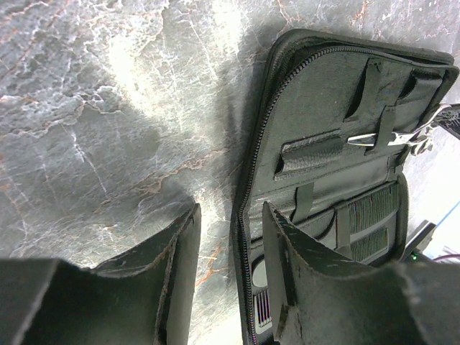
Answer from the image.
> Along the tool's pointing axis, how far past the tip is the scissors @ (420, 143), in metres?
Approximately 0.120 m.
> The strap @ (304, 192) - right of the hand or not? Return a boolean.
True
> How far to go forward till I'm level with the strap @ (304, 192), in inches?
1.3 in more.
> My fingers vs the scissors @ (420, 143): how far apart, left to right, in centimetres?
That's 18.9 cm to the right.
